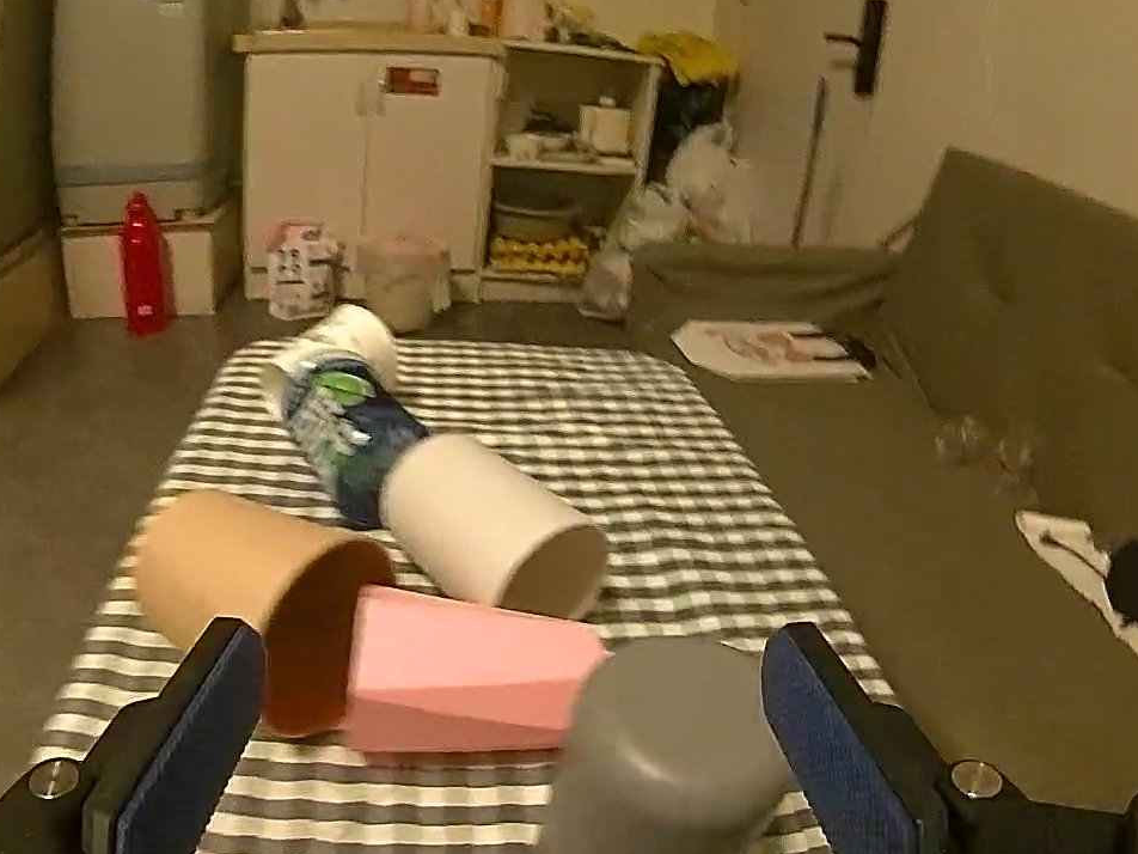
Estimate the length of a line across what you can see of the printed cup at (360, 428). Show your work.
Actual size ≈ 6.1 cm
Endpoints: (313, 472), (395, 397)
Size in pixels = √((395 - 313)² + (472 - 397)²) = 111 px
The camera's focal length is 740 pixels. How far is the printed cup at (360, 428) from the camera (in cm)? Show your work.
Depth = focal length · actual size / size in pixels = 740 · 6.1 / 111 = 40.7 cm
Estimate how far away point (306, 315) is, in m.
2.02
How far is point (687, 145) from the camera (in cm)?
216.9
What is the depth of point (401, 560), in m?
0.38
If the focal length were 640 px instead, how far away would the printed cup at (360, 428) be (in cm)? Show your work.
Depth = focal length · actual size / size in pixels = 640 · 6.1 / 111 = 35.2 cm
